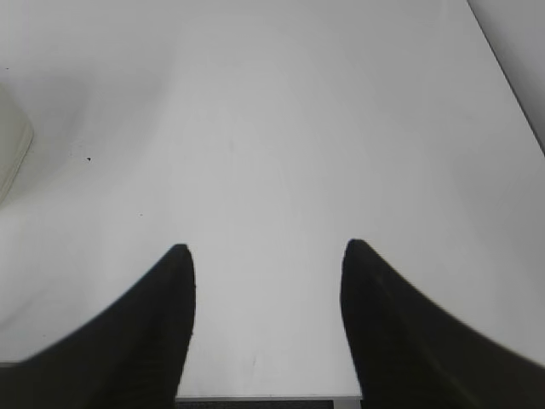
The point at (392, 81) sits 48 centimetres from the camera.
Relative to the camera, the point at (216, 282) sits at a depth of 35 centimetres.
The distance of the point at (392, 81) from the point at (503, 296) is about 26 centimetres.
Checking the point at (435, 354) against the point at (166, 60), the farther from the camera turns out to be the point at (166, 60).
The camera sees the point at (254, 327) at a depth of 33 centimetres.
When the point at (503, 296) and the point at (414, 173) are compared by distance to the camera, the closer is the point at (503, 296).
